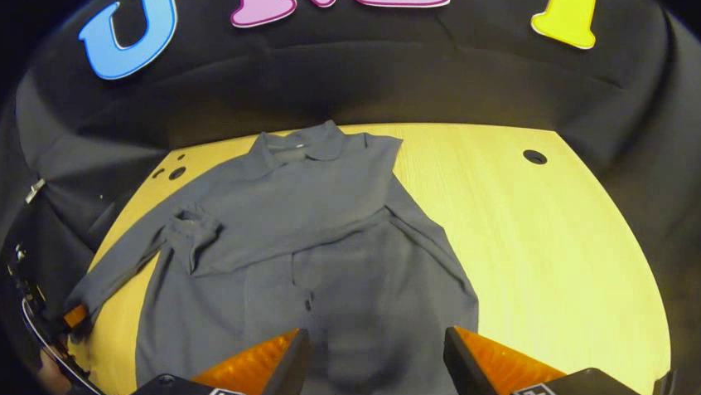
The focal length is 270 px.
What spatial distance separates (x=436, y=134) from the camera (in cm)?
56.9

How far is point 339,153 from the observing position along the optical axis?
0.526 meters

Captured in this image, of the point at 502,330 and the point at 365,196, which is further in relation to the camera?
the point at 365,196

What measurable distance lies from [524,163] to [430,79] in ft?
0.889

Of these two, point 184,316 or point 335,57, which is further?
point 335,57

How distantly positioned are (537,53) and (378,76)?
33.3 cm

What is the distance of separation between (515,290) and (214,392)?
1.079 feet

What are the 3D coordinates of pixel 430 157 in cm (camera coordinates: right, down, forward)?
(15.6, -9.2, 50.3)

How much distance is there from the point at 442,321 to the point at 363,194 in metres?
0.240

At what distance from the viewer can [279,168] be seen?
1.722 feet

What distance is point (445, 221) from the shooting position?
1.219ft

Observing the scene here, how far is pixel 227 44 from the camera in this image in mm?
387

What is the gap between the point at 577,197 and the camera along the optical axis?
0.361 m

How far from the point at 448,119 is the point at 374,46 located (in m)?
0.275

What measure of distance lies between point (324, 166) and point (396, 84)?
0.240m

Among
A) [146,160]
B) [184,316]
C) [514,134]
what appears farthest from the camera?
[146,160]

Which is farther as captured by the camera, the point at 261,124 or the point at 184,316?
the point at 261,124

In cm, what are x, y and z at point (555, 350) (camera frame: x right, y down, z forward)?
(23.3, 19.3, 18.6)

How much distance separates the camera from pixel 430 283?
0.933 ft

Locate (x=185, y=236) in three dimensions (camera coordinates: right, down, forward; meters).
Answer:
(-0.287, 0.069, 0.391)

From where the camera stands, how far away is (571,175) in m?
0.410

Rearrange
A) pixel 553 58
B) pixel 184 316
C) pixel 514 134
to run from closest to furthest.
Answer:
1. pixel 184 316
2. pixel 553 58
3. pixel 514 134

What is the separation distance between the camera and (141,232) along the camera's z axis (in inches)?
16.53
